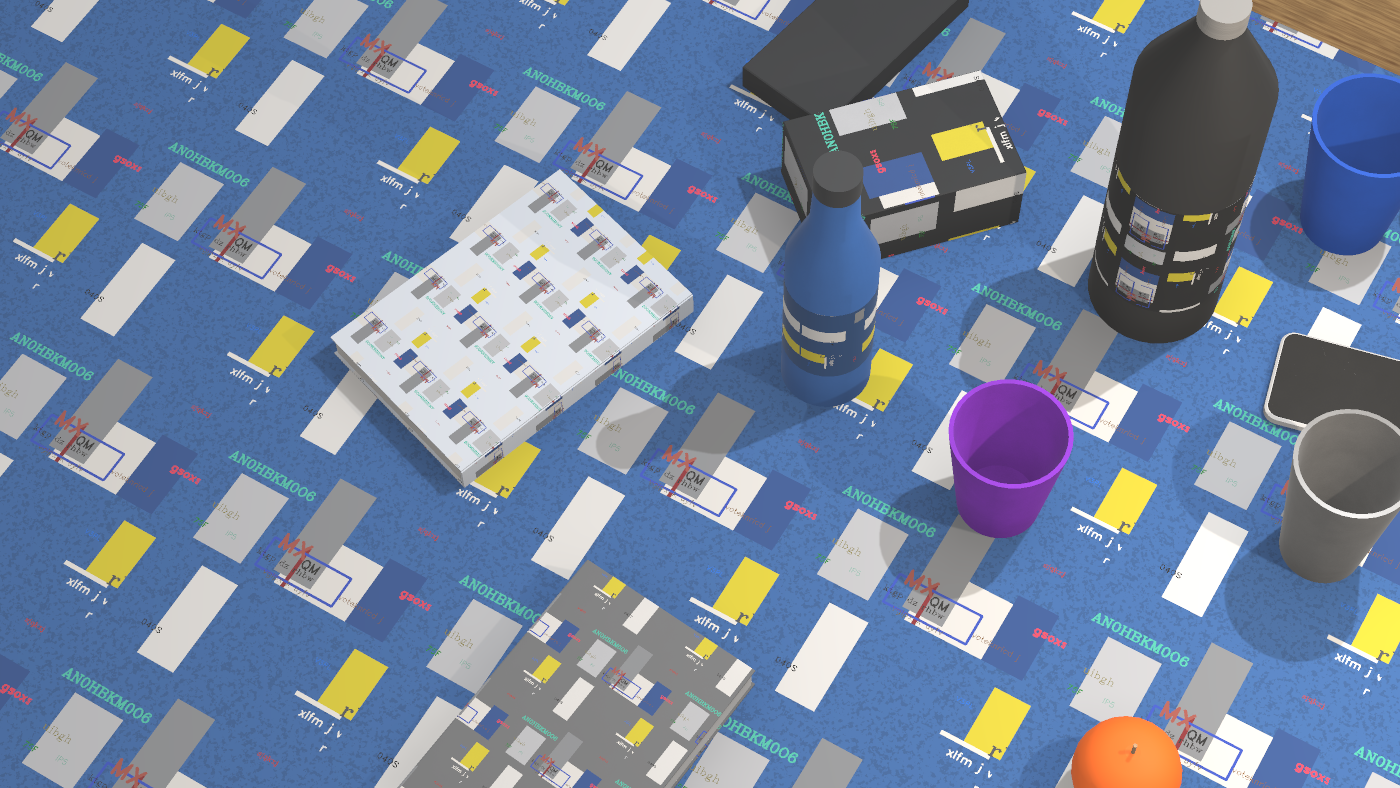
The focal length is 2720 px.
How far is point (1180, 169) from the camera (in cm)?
164.7
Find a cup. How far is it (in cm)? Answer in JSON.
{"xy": [1007, 451], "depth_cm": 175.8}
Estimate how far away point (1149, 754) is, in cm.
161.1
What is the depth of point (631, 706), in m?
1.671
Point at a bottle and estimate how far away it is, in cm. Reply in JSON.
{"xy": [1182, 174], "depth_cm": 165.1}
